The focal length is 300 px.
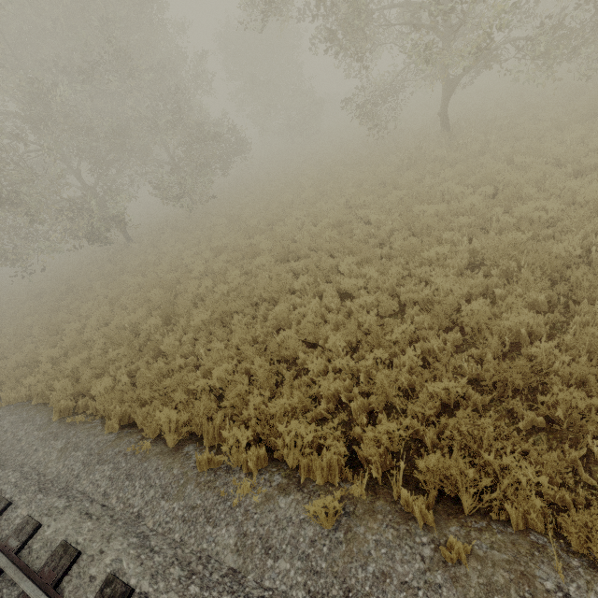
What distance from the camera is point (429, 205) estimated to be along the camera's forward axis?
10062 millimetres

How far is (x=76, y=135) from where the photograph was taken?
16.7 metres

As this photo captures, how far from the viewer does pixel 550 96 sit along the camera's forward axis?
14.2 meters

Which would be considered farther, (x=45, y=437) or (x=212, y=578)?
(x=45, y=437)

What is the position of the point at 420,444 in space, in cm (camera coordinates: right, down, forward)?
(164, 196, 404)

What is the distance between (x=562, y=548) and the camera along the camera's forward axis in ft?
9.41

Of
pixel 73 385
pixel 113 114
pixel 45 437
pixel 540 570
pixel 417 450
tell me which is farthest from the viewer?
pixel 113 114

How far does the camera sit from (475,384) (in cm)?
477

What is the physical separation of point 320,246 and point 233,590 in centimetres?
871

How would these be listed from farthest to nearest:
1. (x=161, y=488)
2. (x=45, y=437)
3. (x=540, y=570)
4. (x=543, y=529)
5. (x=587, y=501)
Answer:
(x=45, y=437) > (x=161, y=488) > (x=587, y=501) > (x=543, y=529) > (x=540, y=570)

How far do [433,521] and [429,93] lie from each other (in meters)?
34.5

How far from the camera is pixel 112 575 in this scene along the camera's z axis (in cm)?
372

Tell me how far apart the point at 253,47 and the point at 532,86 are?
23249mm

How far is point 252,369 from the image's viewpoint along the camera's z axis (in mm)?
6328

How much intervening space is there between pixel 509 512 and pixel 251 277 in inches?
354

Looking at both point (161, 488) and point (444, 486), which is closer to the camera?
point (444, 486)

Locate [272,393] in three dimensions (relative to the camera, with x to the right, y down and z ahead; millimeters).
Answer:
(-537, 1913, 6031)

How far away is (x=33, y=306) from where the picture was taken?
16281mm

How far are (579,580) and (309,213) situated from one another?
12955 mm

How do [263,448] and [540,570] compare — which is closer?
[540,570]

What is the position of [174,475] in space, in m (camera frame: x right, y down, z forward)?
(-2.00, 2.83, 4.80)

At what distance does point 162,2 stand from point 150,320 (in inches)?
752

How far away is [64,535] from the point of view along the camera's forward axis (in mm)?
4469
